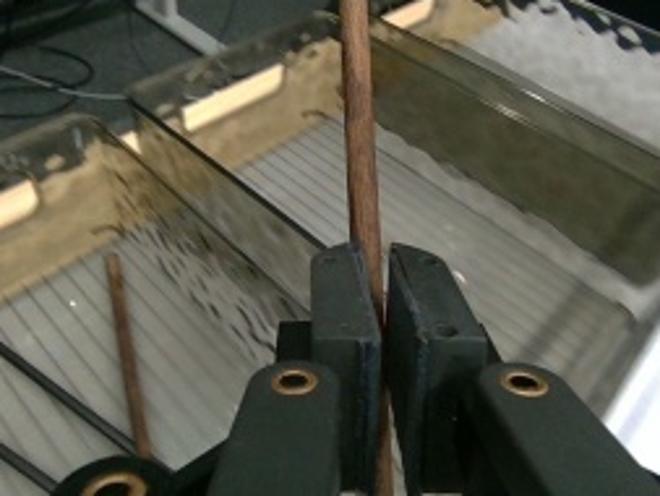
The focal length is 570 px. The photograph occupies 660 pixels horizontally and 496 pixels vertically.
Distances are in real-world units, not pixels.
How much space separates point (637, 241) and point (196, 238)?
0.756ft

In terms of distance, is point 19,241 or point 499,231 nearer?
point 19,241

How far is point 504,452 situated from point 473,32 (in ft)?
1.619

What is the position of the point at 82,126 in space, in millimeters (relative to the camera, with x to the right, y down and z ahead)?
(-119, -58, 270)

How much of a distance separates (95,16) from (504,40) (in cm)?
164.1

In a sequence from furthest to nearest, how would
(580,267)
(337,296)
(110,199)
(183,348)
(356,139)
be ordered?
(580,267)
(110,199)
(183,348)
(356,139)
(337,296)

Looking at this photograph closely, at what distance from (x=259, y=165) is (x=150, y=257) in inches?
4.04

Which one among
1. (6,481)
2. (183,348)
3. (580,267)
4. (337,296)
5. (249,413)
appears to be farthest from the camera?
(580,267)

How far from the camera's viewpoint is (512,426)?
0.063 meters

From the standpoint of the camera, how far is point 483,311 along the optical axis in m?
0.312

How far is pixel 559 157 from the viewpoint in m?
0.309

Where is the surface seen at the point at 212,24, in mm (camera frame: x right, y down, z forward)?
(-372, -707, 1798)

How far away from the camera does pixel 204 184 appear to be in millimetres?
269

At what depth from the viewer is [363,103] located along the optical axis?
116 millimetres

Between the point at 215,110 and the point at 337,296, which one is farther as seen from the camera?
the point at 215,110

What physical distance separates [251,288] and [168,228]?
6.3 cm

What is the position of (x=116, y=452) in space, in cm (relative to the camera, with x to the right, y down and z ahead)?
(-9.2, 8.8, 24.0)

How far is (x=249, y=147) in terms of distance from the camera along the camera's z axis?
0.377 metres

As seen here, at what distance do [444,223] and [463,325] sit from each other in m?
0.282

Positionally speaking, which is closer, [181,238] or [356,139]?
[356,139]

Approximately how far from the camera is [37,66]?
1.559 m

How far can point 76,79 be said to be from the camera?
1.542 meters

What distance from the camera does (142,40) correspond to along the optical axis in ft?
5.575
